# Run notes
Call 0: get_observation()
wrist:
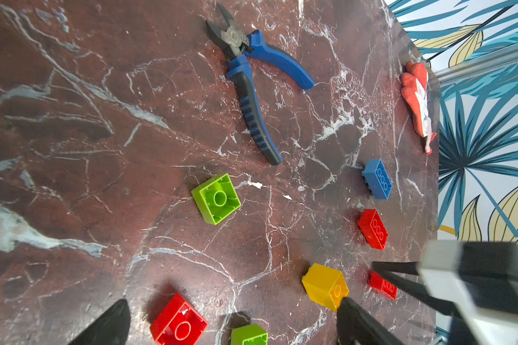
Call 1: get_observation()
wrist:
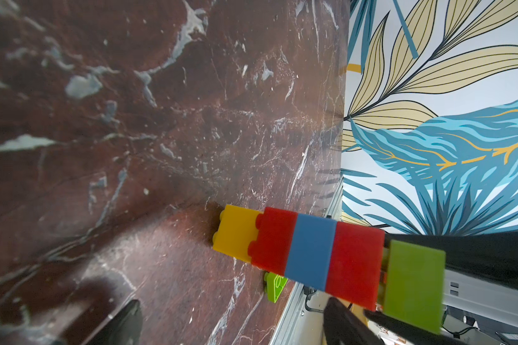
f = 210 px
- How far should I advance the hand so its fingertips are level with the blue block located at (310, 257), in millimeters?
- About 13 millimetres.
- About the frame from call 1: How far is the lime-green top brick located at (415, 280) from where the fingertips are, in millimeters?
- About 80 millimetres.
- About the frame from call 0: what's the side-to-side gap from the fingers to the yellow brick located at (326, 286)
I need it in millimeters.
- Right by 109 millimetres.
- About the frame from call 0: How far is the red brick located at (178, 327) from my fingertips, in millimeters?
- About 103 millimetres.
